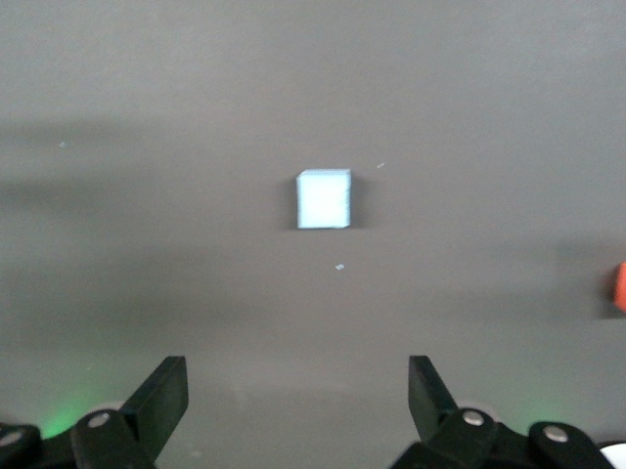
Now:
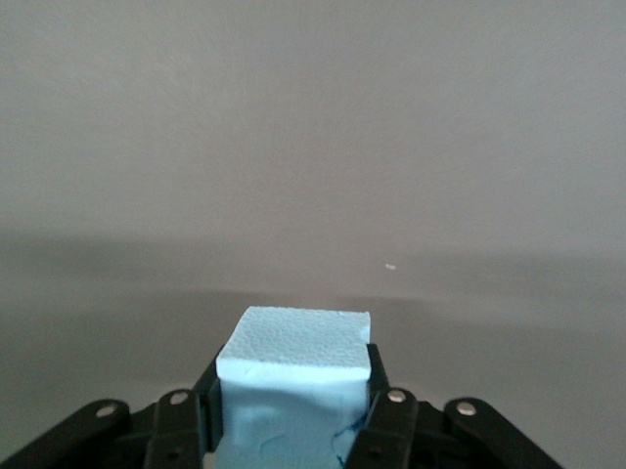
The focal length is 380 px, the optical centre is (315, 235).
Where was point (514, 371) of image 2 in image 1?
[459, 223]
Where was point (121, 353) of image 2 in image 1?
[227, 228]
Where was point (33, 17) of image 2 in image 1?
[172, 37]
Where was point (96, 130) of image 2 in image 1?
[208, 97]
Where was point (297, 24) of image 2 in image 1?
[316, 26]
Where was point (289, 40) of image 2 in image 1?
[311, 35]
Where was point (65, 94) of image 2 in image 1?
[190, 78]
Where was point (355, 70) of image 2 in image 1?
[350, 49]
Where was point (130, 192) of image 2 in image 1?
[228, 131]
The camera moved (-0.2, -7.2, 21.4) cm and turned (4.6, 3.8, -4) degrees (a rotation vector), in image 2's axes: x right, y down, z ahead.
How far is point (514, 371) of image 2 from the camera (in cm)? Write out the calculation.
Same point in image 1: (459, 223)
Lens distortion: small
Corrected for the turn = (459, 223) rotated by (-4.6, -3.8, 4) degrees = (430, 262)
Shift in y = 262 - 371 = -109 px
Pixels from centre = 262 - 235 = 27 px
Depth = (focal length * move down - pixels from centre * move ahead) / shift = (380 * (-7.2) - 27 * 21.4) / (-109) = (-2736 - 577.8) / (-109) = -3313.8 / (-109) = 30.4 cm
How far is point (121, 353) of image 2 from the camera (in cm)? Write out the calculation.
Same point in image 1: (227, 228)
Lens distortion: small
Corrected for the turn = (227, 228) rotated by (-4.6, -3.8, 4) degrees = (200, 252)
Shift in y = 252 - 353 = -101 px
Pixels from centre = 252 - 235 = 17 px
Depth = (focal length * move down - pixels from centre * move ahead) / shift = (380 * (-7.2) - 17 * 21.4) / (-101) = (-2736 - 363.8) / (-101) = -3099.8 / (-101) = 30.7 cm
